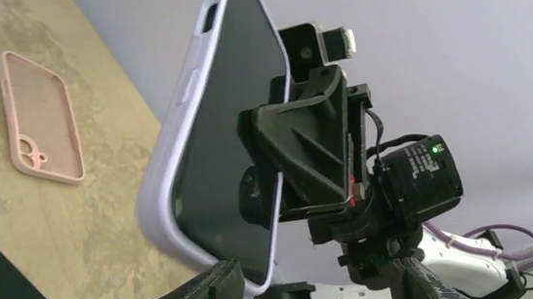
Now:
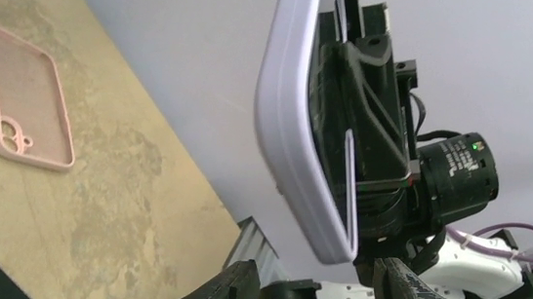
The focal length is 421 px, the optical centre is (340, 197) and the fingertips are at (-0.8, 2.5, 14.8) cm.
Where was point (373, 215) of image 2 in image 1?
[346, 222]
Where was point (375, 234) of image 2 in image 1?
[353, 237]
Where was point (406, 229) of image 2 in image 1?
[384, 229]
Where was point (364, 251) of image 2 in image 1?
[350, 253]
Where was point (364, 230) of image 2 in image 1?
[344, 234]
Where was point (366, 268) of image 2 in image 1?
[352, 269]
